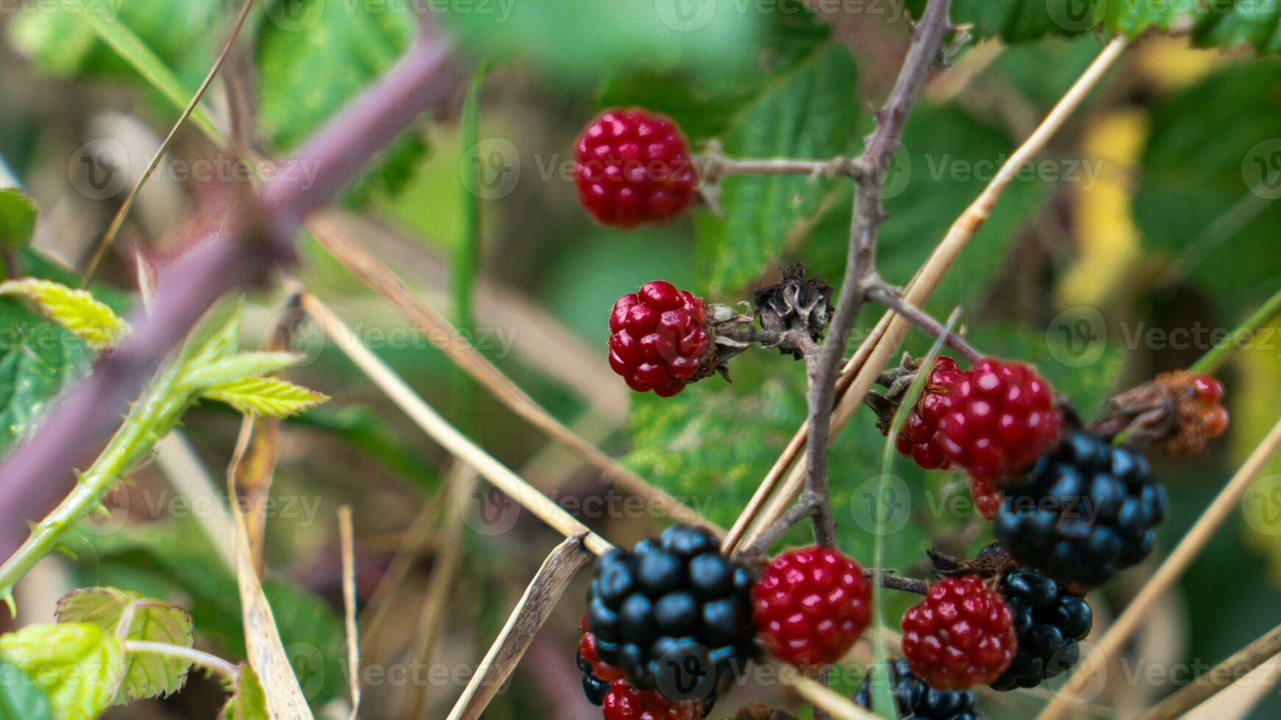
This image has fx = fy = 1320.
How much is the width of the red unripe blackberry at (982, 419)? 14 mm wide.
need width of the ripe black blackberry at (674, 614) My estimate is 18 mm.
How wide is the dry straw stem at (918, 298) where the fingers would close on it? About 3 mm.
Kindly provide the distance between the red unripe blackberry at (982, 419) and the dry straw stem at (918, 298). Looks like 38 mm.
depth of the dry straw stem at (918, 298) The camera is 166 mm from the dry straw stem at (918, 298).
